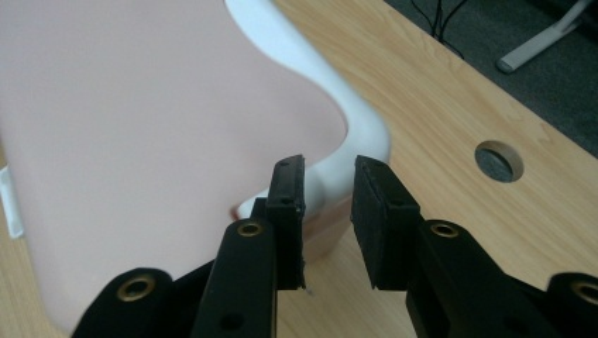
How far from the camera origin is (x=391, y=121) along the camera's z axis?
331 mm

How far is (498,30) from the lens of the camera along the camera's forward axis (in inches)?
51.79

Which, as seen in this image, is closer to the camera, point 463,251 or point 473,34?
point 463,251

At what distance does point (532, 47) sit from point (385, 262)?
61.31 inches

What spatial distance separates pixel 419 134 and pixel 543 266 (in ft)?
0.528

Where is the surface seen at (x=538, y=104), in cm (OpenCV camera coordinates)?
(89.4, -23.8, 113.5)

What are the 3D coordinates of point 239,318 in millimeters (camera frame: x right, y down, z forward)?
(-9, 24, 49)

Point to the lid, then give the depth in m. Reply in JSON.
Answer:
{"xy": [140, 106], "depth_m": 0.188}

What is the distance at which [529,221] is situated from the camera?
0.285 metres

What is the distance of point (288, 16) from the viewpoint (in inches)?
15.84

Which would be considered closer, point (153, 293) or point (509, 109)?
point (153, 293)

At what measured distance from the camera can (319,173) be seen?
138mm

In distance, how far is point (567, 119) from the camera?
1108 millimetres

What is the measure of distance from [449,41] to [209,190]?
140.5 centimetres

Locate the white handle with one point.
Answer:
[353, 120]

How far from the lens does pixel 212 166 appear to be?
172 mm

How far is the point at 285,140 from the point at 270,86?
0.119ft

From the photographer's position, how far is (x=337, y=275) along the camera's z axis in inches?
10.15

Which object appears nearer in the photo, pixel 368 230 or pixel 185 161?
pixel 368 230
